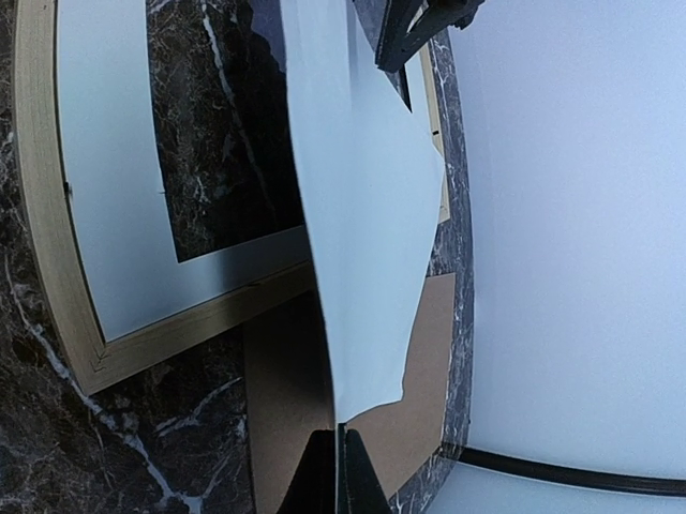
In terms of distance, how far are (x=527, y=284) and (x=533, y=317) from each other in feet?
0.22

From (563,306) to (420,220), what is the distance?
397 mm

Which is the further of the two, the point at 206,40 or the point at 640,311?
the point at 640,311

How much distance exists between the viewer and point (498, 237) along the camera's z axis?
0.63 meters

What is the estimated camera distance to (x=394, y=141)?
341 mm

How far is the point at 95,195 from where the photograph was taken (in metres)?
0.14

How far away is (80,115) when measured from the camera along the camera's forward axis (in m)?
0.13

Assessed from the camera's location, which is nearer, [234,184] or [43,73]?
[43,73]

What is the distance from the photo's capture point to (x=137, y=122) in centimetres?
15.5

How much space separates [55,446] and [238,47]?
10.49 inches

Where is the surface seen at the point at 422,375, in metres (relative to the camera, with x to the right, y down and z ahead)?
(0.123, 0.162, 0.477)

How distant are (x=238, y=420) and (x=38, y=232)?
0.584ft

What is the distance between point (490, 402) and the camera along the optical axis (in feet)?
2.35

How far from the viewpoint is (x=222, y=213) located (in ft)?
0.72

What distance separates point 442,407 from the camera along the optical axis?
0.56 metres

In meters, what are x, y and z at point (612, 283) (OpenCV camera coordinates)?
(0.495, 0.046, 0.520)

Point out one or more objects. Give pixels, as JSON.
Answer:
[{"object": "sheet", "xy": [360, 214]}]

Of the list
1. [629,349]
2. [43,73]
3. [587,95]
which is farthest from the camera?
[629,349]
